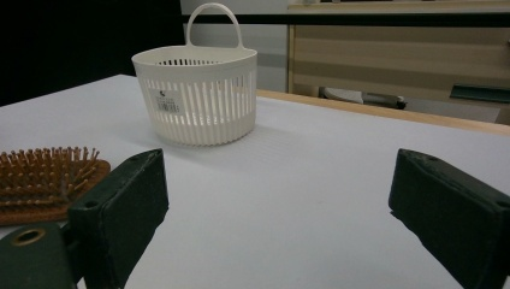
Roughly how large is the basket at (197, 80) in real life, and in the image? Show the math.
True size ≈ 14.0 cm
Opposite edges: (144, 95), (255, 61)
Size in the image = √((255 - 144)² + (95 - 61)²) = 116 px
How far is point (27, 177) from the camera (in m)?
0.23
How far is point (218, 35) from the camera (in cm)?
159.9
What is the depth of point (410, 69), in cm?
121.5
